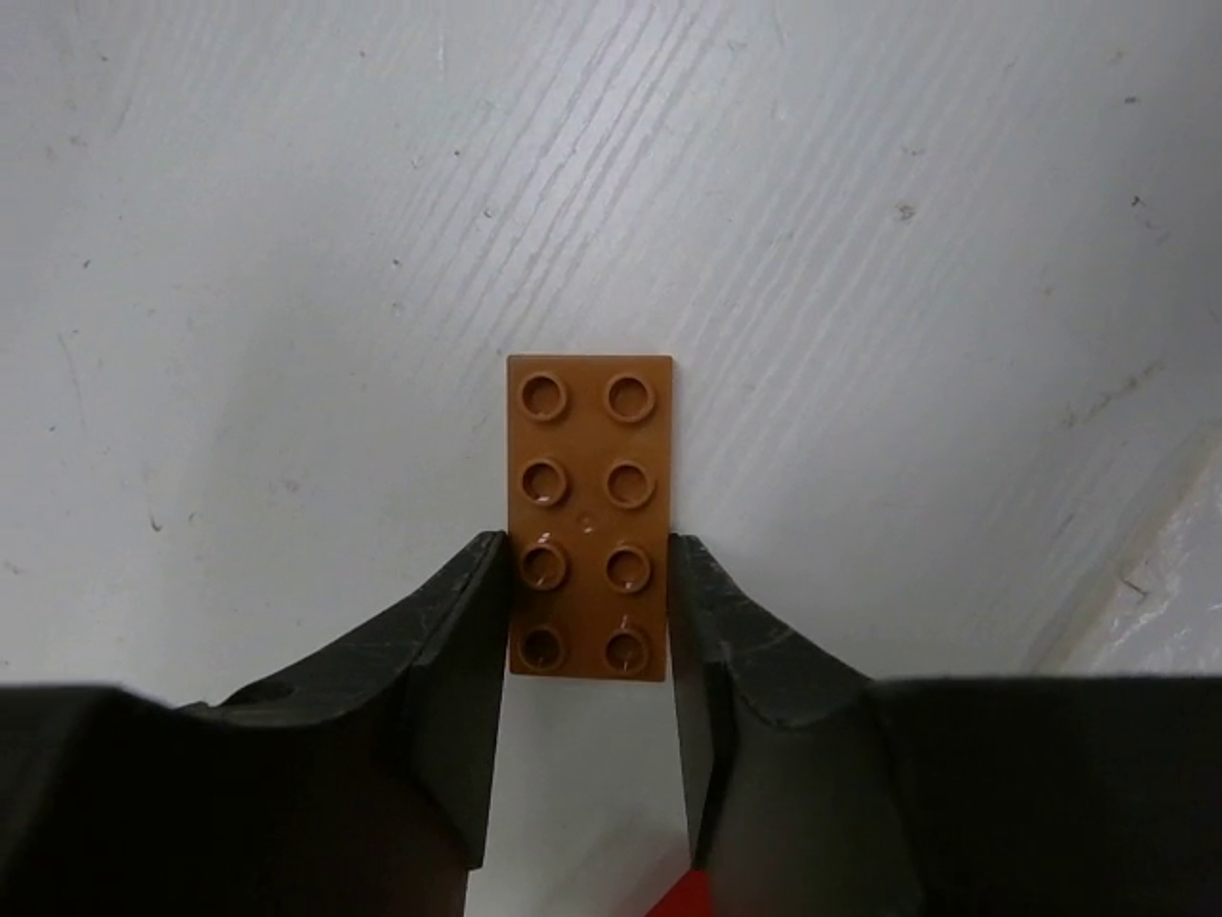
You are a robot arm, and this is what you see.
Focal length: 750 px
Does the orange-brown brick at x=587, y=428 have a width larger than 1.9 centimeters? yes
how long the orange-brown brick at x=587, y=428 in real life 6.2 centimeters
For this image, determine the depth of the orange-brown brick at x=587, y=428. 14.4 centimeters
